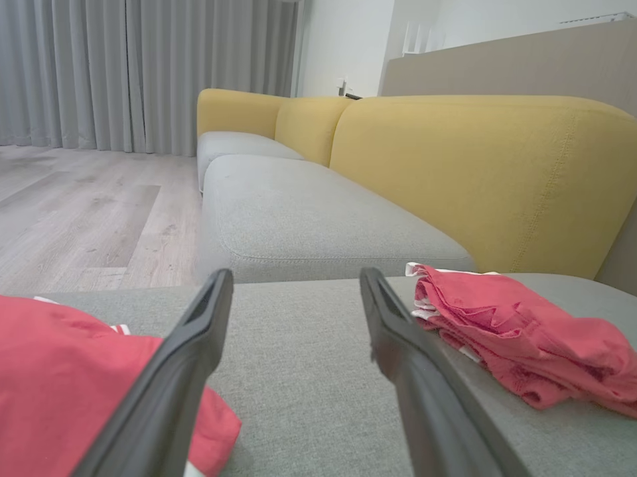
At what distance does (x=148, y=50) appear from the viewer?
2.91m

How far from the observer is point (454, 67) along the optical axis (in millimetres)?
1332

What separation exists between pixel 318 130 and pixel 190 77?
2.10 m

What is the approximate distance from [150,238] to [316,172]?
2.437 ft

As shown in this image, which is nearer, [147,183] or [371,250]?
[371,250]

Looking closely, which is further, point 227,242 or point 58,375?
point 227,242

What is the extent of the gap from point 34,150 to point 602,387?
12.224 ft

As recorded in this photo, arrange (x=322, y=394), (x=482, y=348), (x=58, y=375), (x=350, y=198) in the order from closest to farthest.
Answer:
(x=58, y=375)
(x=322, y=394)
(x=482, y=348)
(x=350, y=198)

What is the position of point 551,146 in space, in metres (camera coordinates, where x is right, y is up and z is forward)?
(0.456, 0.182, 0.666)

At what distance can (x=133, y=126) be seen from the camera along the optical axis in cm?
307.3

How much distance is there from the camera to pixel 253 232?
59.9 cm

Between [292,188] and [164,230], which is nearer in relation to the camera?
[292,188]

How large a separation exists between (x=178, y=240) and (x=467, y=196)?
108.3 centimetres

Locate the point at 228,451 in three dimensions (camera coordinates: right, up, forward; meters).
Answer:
(-0.046, -0.109, 0.156)

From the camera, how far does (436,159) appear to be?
93.5 centimetres

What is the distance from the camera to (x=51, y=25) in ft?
8.49

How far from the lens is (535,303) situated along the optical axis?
310mm

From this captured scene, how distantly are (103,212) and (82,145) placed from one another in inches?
80.15

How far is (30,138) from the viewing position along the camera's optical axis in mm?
2785

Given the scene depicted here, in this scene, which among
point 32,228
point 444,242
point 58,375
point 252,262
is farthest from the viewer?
point 32,228

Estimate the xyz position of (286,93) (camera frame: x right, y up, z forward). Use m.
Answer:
(-0.344, 1.532, 3.467)

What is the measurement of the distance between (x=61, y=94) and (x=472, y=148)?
11.464ft

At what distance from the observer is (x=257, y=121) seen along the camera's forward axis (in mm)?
2627
